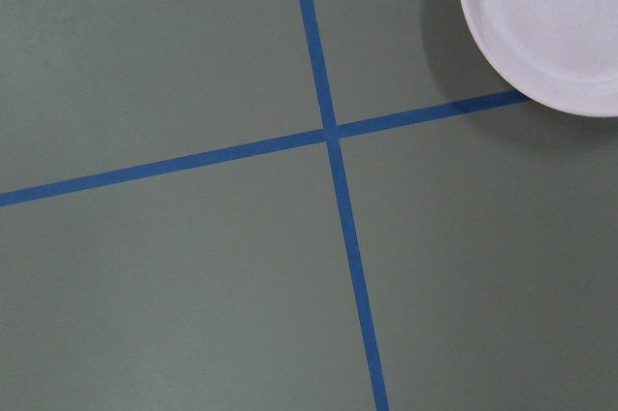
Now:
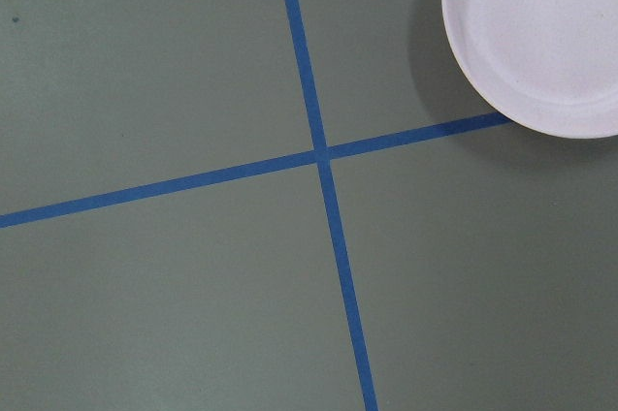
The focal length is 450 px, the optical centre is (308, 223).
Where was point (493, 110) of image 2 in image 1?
[509, 88]
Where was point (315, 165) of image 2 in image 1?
[324, 144]
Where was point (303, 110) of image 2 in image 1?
[312, 87]
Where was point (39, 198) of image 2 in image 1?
[40, 176]
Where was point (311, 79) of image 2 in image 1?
[322, 55]
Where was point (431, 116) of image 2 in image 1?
[444, 94]
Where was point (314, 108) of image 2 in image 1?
[324, 85]
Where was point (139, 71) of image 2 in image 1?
[143, 45]
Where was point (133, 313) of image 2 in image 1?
[136, 295]
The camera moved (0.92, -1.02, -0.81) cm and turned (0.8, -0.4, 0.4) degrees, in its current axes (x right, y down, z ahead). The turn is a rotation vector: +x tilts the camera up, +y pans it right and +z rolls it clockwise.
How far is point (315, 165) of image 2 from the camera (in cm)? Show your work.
In image 1: (324, 144)
Lens distortion: small
With the camera's turn undone = (324, 144) rotated by (-0.8, 0.4, -0.4) degrees = (327, 150)
Disparity in y = 150 - 165 = -15 px
Pixels from centre = 150 - 223 = -73 px
Depth = (focal length * move down - pixels from centre * move ahead) / disparity = (450 * (-1.02) - (-73) * (-0.81)) / (-15) = (-459 - 59.13) / (-15) = -518.13 / (-15) = 34.5 cm
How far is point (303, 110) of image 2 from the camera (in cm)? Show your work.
In image 1: (312, 87)
Lens distortion: small
With the camera's turn undone = (312, 87) rotated by (-0.8, 0.4, -0.4) degrees = (314, 94)
Disparity in y = 94 - 110 = -16 px
Pixels from centre = 94 - 223 = -129 px
Depth = (focal length * move down - pixels from centre * move ahead) / disparity = (450 * (-1.02) - (-129) * (-0.81)) / (-16) = (-459 - 104.49) / (-16) = -563.49 / (-16) = 35.2 cm
